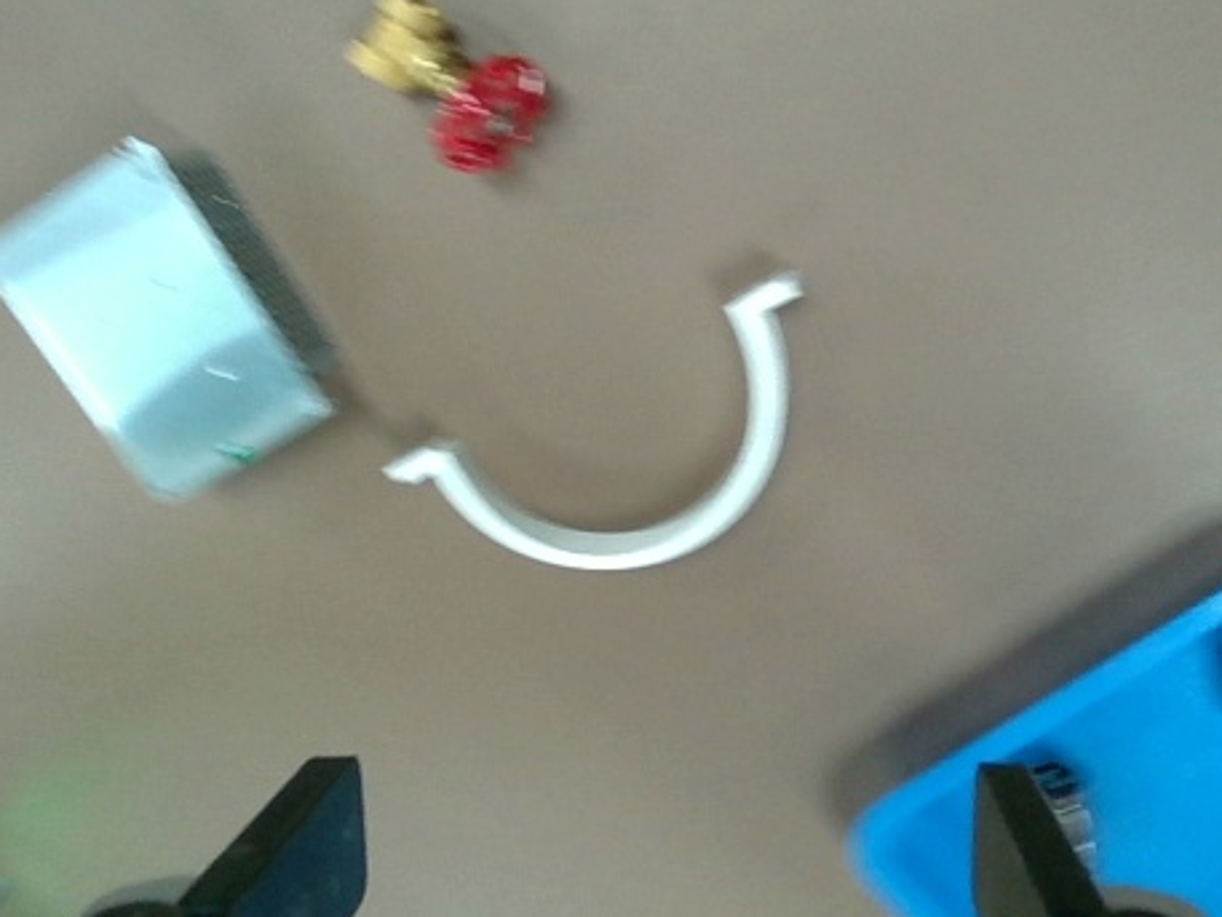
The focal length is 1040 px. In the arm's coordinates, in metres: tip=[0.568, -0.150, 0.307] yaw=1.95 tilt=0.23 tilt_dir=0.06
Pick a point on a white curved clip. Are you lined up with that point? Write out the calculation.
White curved clip: at (442, 461)
Going straight down, the gripper lands at: (756, 371)
Error right in the picture ≈ -0.141 m
Error up in the picture ≈ -0.044 m
Picture right, in the arm's axes = (cos(yaw), sin(yaw)) = (cos(1.95), sin(1.95)) = (-0.370, 0.929)
Picture up, in the arm's axes = (-sin(yaw), cos(yaw)) = (-0.929, -0.370)
Move = error right × picture right + error up × picture up = -0.141 × (-0.370, 0.929) + (-0.044) × (-0.929, -0.370) = (0.093, -0.115) m
New position = tip + move = (0.568, -0.150) + (0.093, -0.115) = (0.661, -0.265) m
Distance to move = √(0.093² + (-0.115)²) = 0.148 m
Lined up (within 0.02 m)? 0.148 ≥ 0.02, so no
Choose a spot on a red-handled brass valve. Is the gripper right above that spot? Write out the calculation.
Red-handled brass valve: at (490, 113)
Going straight down, the gripper lands at: (756, 371)
Error right in the picture ≈ -0.100 m
Error up in the picture ≈ 0.106 m
Picture right, in the arm's axes = (cos(yaw), sin(yaw)) = (cos(1.95), sin(1.95)) = (-0.370, 0.929)
Picture up, in the arm's axes = (-sin(yaw), cos(yaw)) = (-0.929, -0.370)
Move = error right × picture right + error up × picture up = -0.100 × (-0.370, 0.929) + 0.106 × (-0.929, -0.370) = (-0.061, -0.132) m
New position = tip + move = (0.568, -0.150) + (-0.061, -0.132) = (0.507, -0.282) m
Distance to move = √((-0.061)² + (-0.132)²) = 0.145 m
Lined up (within 0.02 m)? 0.145 ≥ 0.02, so no
